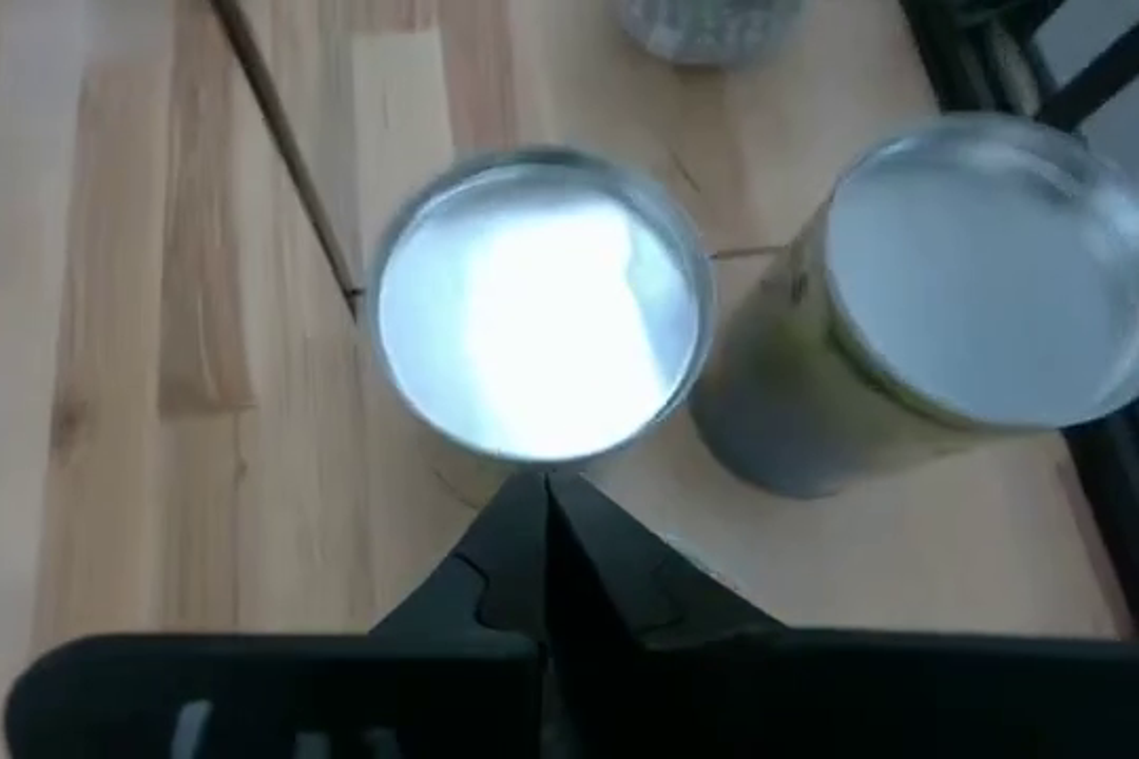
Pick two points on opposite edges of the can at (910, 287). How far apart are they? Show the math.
Actual size ≈ 6.4 cm
Endpoints: (872, 151), (956, 449)
Size in the image = √((956 - 872)² + (449 - 151)²) = 310 px
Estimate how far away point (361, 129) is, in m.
0.312
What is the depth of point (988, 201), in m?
0.136
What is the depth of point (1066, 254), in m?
0.129
